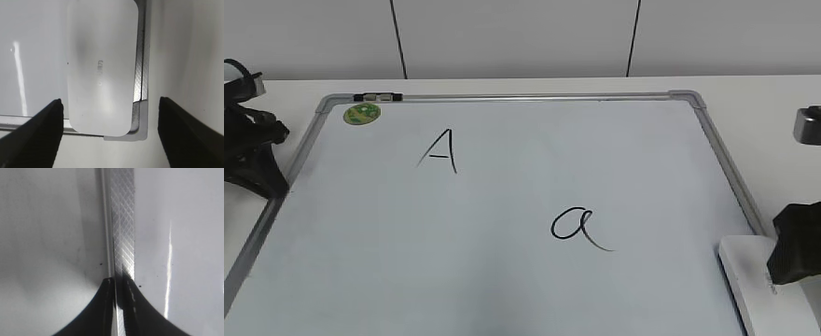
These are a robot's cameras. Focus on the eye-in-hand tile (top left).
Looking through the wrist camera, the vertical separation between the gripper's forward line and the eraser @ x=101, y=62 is 1.3 centimetres up.
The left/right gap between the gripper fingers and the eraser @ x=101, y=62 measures 0.6 centimetres to the left.
